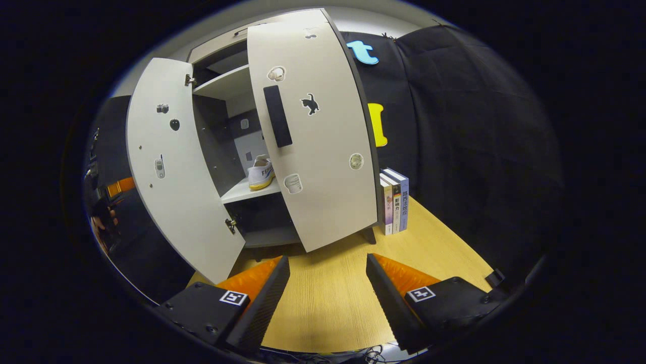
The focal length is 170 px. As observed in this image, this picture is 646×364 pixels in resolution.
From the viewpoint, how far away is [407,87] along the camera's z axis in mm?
760

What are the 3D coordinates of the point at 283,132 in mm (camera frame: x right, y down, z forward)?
(-87, -131, 322)

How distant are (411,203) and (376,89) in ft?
2.57

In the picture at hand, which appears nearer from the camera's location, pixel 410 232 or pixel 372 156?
pixel 372 156

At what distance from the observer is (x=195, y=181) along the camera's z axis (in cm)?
34.5

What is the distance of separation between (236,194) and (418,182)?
3.811 ft

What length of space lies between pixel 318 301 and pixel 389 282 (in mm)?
439

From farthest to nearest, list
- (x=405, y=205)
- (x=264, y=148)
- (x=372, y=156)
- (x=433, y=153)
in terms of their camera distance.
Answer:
(x=433, y=153)
(x=264, y=148)
(x=405, y=205)
(x=372, y=156)

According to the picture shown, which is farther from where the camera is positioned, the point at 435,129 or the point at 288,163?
the point at 435,129

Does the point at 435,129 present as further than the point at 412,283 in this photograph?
Yes

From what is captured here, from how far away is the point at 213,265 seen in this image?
309 millimetres

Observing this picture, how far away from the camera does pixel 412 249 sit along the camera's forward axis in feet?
1.61

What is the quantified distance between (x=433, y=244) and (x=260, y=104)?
2.462 feet

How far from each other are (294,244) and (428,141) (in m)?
1.04

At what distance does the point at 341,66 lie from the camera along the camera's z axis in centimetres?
30.2

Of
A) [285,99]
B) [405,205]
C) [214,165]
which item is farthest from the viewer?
[405,205]

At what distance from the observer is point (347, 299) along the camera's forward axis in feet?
1.18

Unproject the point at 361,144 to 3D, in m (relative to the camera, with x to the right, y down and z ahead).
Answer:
(0.097, -0.123, 0.396)

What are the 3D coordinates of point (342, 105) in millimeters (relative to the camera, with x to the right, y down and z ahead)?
(46, -225, 349)

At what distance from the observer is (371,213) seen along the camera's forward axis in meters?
0.49

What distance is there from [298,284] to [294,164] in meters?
0.45

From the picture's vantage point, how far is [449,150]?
2.317 feet

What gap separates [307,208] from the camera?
16.43 inches
